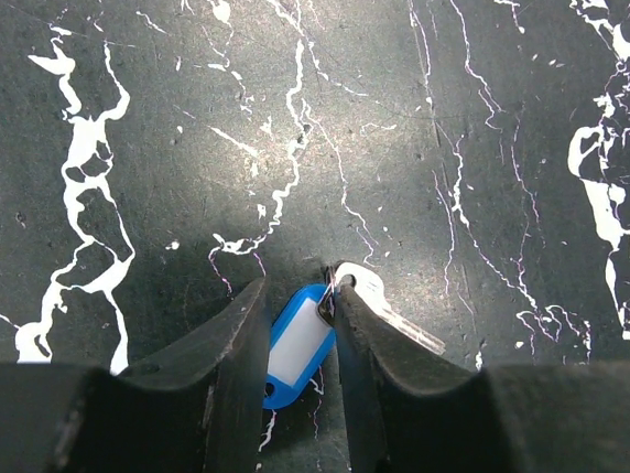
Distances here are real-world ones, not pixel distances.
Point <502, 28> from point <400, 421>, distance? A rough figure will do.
17 cm or so.

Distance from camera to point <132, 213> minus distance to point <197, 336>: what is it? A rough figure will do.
It's 5 cm deeper.

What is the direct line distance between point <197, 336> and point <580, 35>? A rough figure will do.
I'd say 18 cm.

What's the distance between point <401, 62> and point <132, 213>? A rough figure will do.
Roughly 11 cm.

